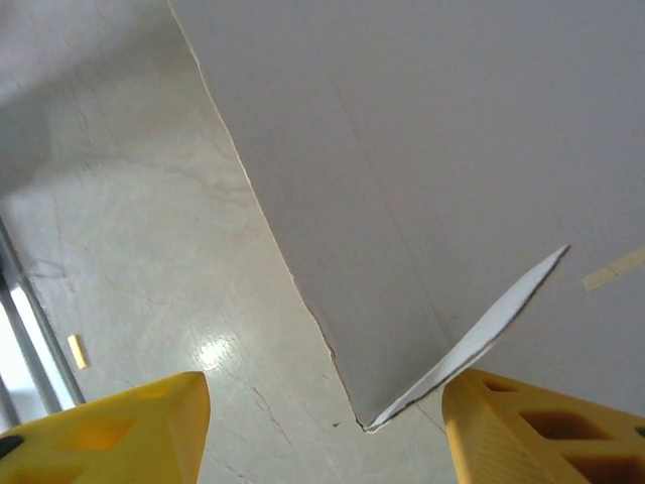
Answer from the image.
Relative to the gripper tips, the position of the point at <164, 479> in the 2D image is lower.
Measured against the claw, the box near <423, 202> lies right.
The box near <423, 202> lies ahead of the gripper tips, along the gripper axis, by 108 millimetres.
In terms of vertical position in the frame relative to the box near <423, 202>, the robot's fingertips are further down.
